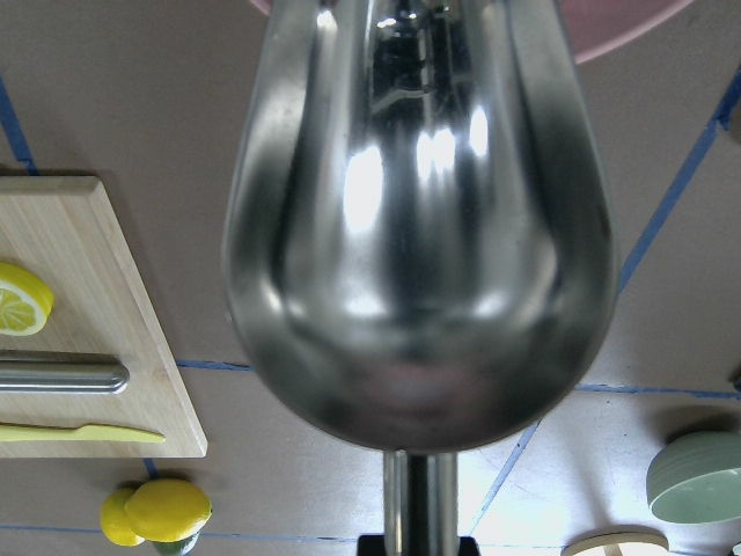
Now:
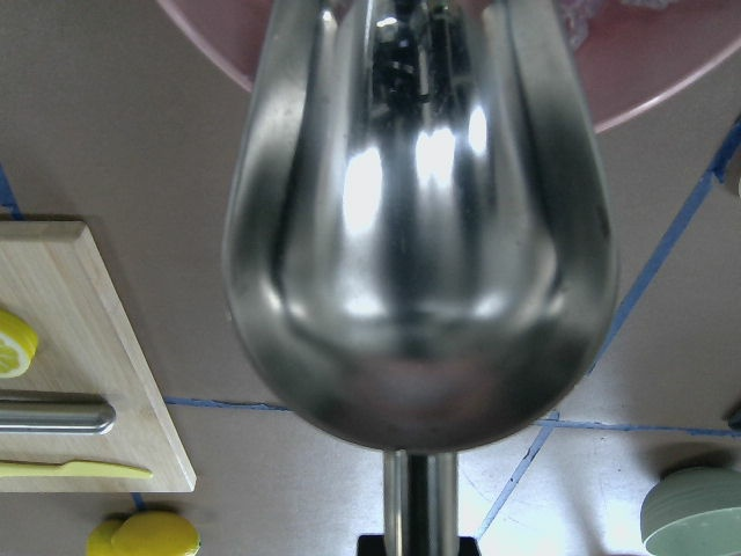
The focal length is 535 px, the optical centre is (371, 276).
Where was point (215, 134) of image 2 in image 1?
[226, 84]
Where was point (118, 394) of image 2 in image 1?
[132, 355]
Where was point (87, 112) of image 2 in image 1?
[101, 63]
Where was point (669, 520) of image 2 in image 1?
[674, 483]
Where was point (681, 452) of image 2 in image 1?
[686, 416]
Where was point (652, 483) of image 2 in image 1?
[658, 448]
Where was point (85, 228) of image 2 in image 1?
[98, 183]
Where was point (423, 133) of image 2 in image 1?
moved
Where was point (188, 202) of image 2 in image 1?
[199, 155]
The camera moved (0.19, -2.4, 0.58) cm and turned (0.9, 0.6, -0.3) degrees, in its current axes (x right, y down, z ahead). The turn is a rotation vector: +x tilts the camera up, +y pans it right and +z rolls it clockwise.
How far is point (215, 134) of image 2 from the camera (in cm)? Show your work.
Same point in image 1: (226, 84)
Lens distortion: small
Without the rotation = (226, 84) rotated by (-0.9, -0.6, 0.3) degrees = (222, 92)
Disparity in y = 92 - 134 = -42 px
Pixels from centre = 92 - 276 = -184 px
Depth = (focal length * move down - pixels from centre * move ahead) / disparity = (535 * (-2.4) - (-184) * 0.58) / (-42) = (-1284 - (-106.72)) / (-42) = -1177.28 / (-42) = 28.0 cm
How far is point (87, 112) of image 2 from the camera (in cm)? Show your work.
Same point in image 1: (101, 63)
Lens distortion: small
Without the rotation = (101, 63) rotated by (-0.9, -0.6, 0.3) degrees = (97, 70)
Disparity in y = 70 - 112 = -42 px
Pixels from centre = 70 - 276 = -206 px
Depth = (focal length * move down - pixels from centre * move ahead) / disparity = (535 * (-2.4) - (-206) * 0.58) / (-42) = (-1284 - (-119.48)) / (-42) = -1164.52 / (-42) = 27.7 cm
